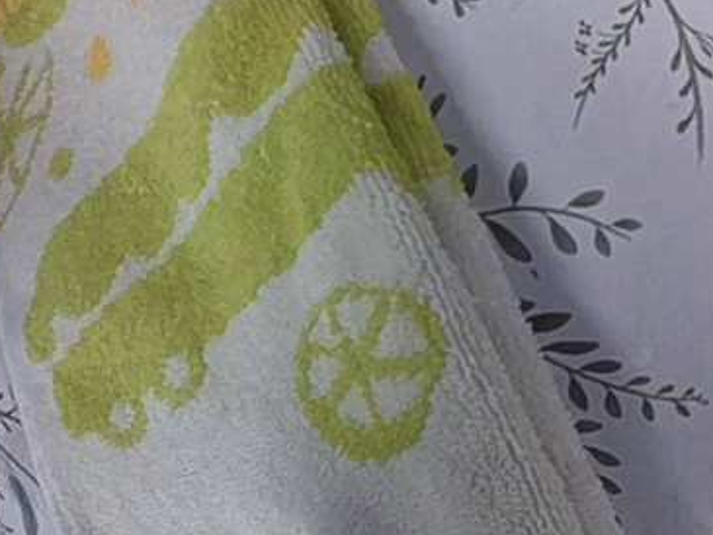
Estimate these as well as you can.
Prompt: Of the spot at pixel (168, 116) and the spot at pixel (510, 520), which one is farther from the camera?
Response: spot at pixel (168, 116)

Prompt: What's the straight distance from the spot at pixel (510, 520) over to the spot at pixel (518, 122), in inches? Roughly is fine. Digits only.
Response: 3

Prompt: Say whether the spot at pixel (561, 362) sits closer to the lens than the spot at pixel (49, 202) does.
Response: Yes.

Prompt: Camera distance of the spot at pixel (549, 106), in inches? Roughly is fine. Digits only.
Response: 4

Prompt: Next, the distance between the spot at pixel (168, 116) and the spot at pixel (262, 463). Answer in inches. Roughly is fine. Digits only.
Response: 3

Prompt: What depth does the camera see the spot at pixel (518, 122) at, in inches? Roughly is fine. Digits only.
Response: 5

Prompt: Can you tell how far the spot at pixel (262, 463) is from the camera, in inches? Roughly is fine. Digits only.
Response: 5

